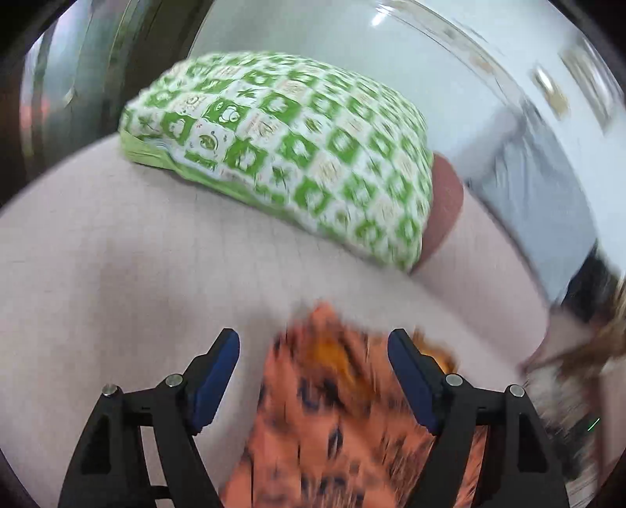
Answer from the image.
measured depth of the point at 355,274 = 37 cm
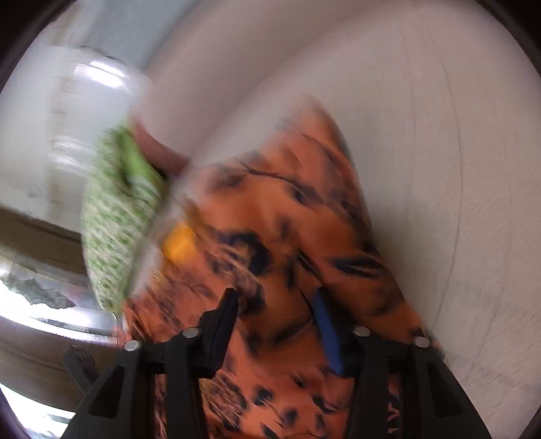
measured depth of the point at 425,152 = 11 cm
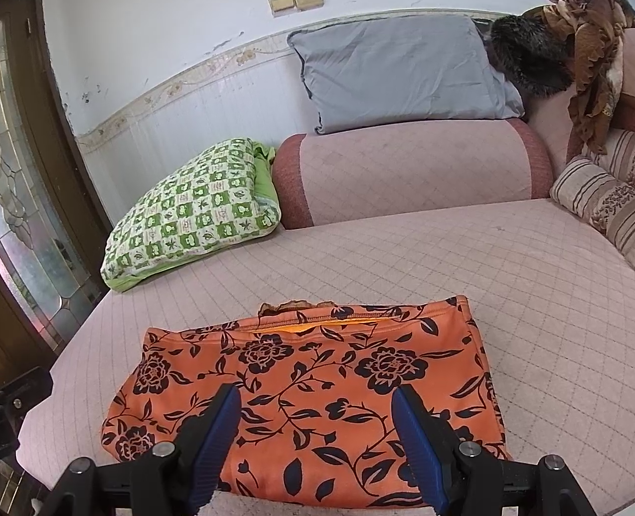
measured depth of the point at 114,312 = 63 cm
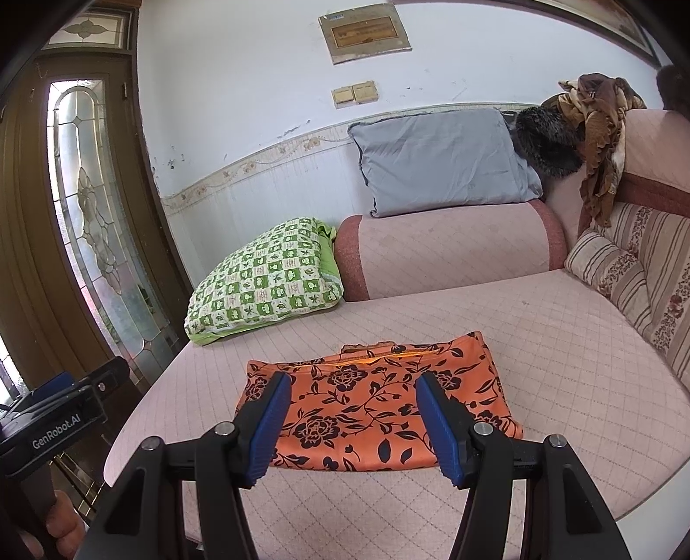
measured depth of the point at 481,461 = 6 cm
